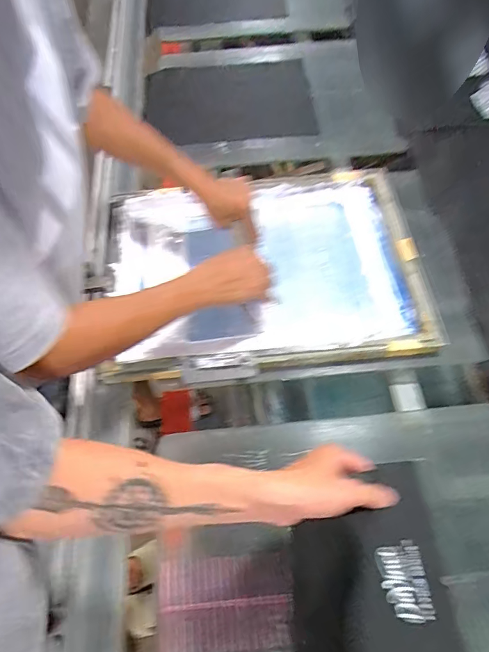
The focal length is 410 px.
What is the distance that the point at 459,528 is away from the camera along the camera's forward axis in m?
0.57

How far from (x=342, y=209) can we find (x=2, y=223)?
0.70 metres

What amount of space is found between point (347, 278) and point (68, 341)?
0.52 m

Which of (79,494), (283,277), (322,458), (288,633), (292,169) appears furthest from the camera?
(292,169)

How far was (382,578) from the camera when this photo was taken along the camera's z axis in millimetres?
543

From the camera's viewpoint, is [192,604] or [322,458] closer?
[322,458]

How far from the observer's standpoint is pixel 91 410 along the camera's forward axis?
26.57 inches

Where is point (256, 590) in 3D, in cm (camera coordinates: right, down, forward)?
(1.6, 34.6, 53.5)

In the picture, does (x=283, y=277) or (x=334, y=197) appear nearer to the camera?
(x=283, y=277)

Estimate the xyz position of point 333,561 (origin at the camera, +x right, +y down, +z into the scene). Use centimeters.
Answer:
(11.9, 31.4, 54.6)

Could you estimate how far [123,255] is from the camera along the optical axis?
76.6 centimetres

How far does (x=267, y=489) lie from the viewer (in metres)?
0.39

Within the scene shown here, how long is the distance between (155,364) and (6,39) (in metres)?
0.45

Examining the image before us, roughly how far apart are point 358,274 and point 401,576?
0.48m

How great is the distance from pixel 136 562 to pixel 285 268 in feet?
3.21

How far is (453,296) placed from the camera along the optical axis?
0.74 meters

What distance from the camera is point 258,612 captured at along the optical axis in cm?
52.6

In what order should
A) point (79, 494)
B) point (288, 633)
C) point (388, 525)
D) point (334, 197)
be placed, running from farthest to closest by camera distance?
point (334, 197), point (388, 525), point (288, 633), point (79, 494)

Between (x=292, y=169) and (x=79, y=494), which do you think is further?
(x=292, y=169)

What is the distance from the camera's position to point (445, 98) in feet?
3.82

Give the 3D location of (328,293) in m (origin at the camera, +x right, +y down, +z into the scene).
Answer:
(0.154, -0.061, 0.754)

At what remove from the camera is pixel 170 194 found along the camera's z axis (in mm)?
862

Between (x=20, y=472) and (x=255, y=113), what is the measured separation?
1305 mm
